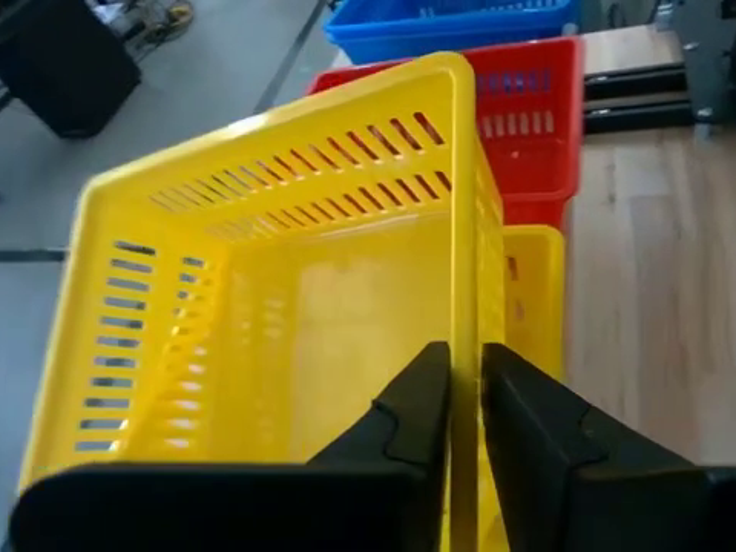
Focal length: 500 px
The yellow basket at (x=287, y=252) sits 12.8 centimetres from the gripper's fingertips.
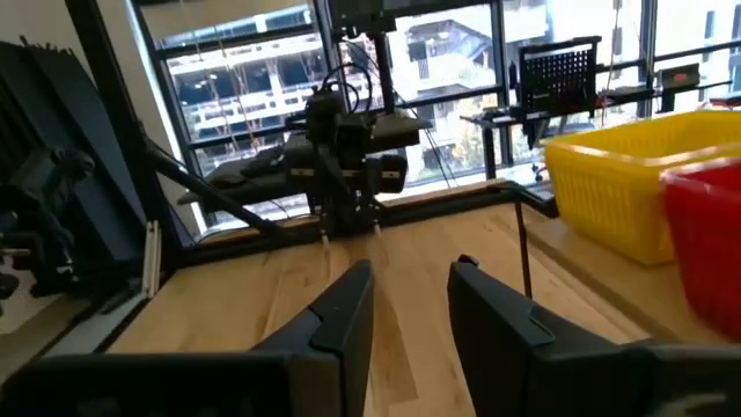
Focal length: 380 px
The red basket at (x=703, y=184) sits 15.3 centimetres from the gripper's fingertips.
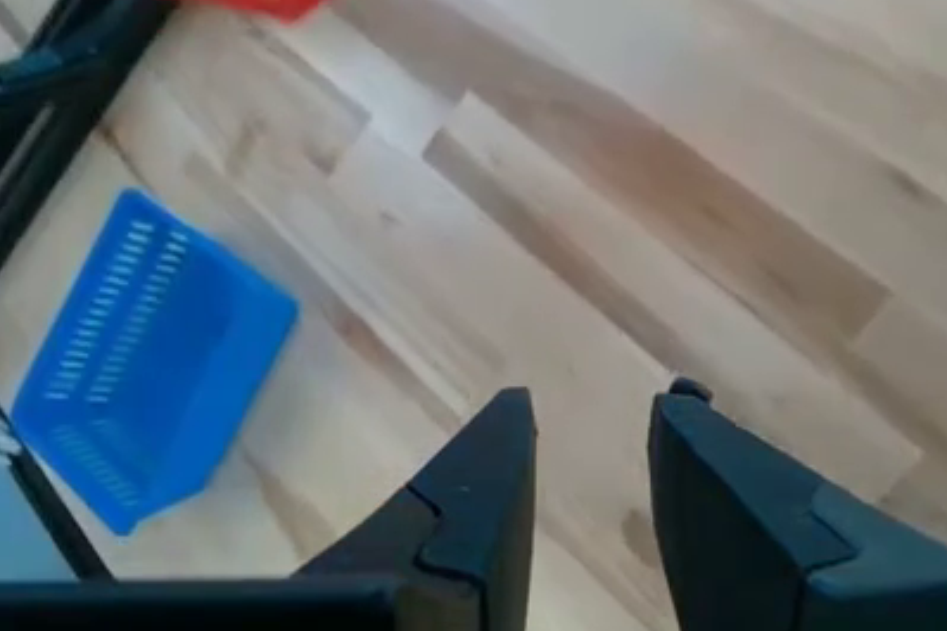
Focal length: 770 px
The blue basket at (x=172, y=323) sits 41.3 centimetres from the gripper's fingertips.
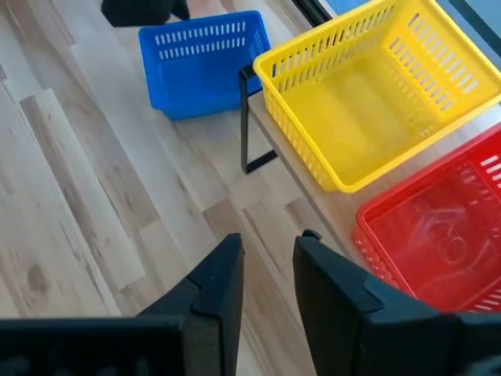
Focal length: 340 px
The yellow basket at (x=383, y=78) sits 25.9 centimetres from the gripper's fingertips.
